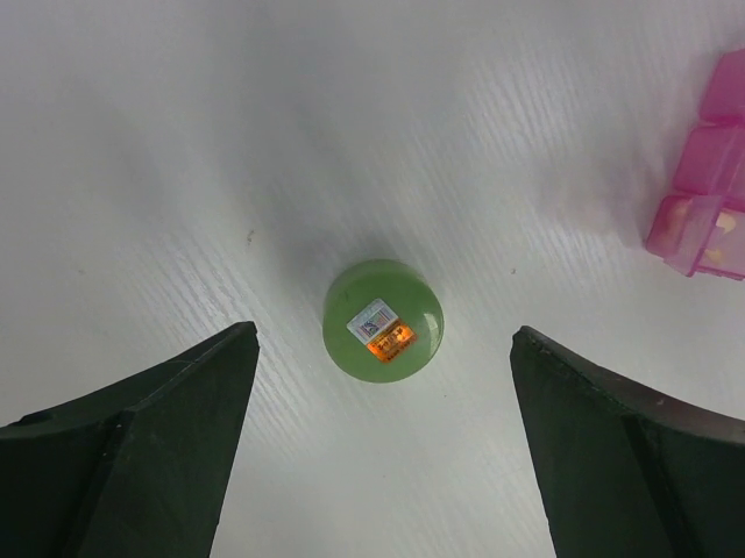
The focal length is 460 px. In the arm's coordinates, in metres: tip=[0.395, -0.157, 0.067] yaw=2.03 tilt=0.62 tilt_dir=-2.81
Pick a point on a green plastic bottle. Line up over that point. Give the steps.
Green plastic bottle: pixel (384, 324)
Where the gripper would land: (375, 309)
Gap right in the picture ≈ 0.004 m
Gap up in the picture ≈ -0.006 m
Picture right, in the arm's axes = (cos(yaw), sin(yaw)) = (cos(2.03), sin(2.03)) = (-0.443, 0.896)
Picture up, in the arm's axes = (-sin(yaw), cos(yaw)) = (-0.896, -0.443)
Move = gap right * picture right + gap up * picture up = 0.004 * (-0.443, 0.896) + (-0.006) * (-0.896, -0.443) = (0.004, 0.006) m
New position = tip + move = (0.395, -0.157) + (0.004, 0.006) = (0.399, -0.151) m
Distance to move = sqrt(0.004^2 + 0.006^2) = 0.007 m
Lined up already (within 0.02 m)? 0.007 < 0.02, so yes
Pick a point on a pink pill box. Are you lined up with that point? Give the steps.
Pink pill box: pixel (696, 235)
Where the gripper would land: (375, 309)
Gap right in the picture ≈ 0.123 m
Gap up in the picture ≈ 0.028 m
Picture right, in the arm's axes = (cos(yaw), sin(yaw)) = (cos(2.03), sin(2.03)) = (-0.443, 0.896)
Picture up, in the arm's axes = (-sin(yaw), cos(yaw)) = (-0.896, -0.443)
Move = gap right * picture right + gap up * picture up = 0.123 * (-0.443, 0.896) + 0.028 * (-0.896, -0.443) = (-0.080, 0.098) m
New position = tip + move = (0.395, -0.157) + (-0.080, 0.098) = (0.315, -0.059) m
Distance to move = sqrt((-0.080)^2 + 0.098^2) = 0.127 m
Lined up (within 0.02 m)? 0.127 >= 0.02, so no
